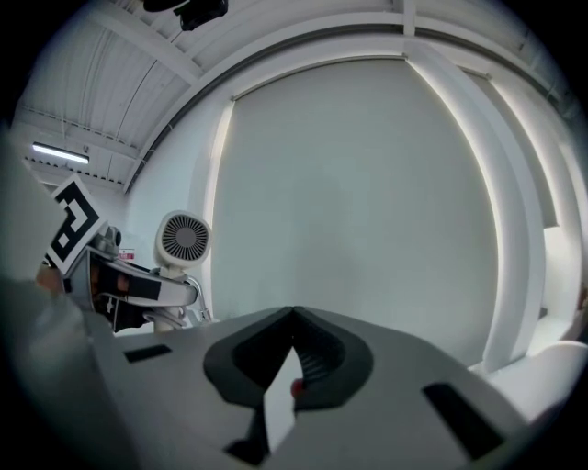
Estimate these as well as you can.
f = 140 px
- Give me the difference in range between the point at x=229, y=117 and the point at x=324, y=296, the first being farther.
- 0.351 metres behind.
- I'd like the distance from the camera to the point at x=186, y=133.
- 0.820 metres.
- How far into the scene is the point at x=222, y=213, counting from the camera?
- The depth is 0.725 metres.
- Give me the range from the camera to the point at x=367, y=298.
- 0.451 metres.
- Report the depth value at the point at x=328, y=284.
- Somewhere near 0.503 metres.
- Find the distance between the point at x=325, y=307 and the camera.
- Approximately 0.495 metres.
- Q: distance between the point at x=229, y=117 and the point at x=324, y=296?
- 1.384 metres or so.
